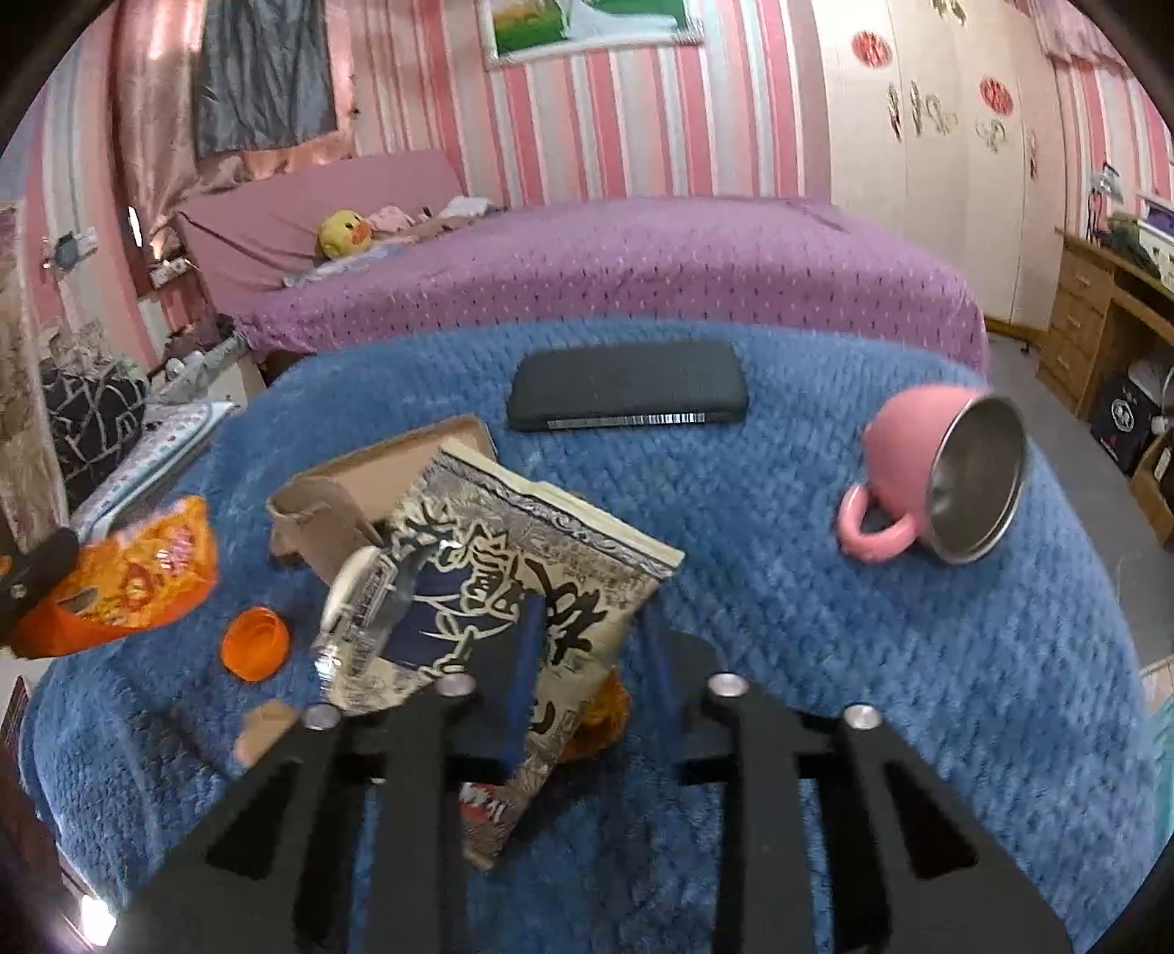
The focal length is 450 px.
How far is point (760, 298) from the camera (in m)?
0.767
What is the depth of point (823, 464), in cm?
22.8
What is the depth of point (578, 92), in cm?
193.2
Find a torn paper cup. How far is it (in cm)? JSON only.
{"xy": [321, 530], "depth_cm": 17.3}
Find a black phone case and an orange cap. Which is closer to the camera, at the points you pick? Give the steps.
Black phone case: pixel (627, 385), depth ~ 28.1 cm
Orange cap: pixel (252, 646), depth ~ 16.9 cm
Depths: 16.9 < 28.1
Answer: orange cap
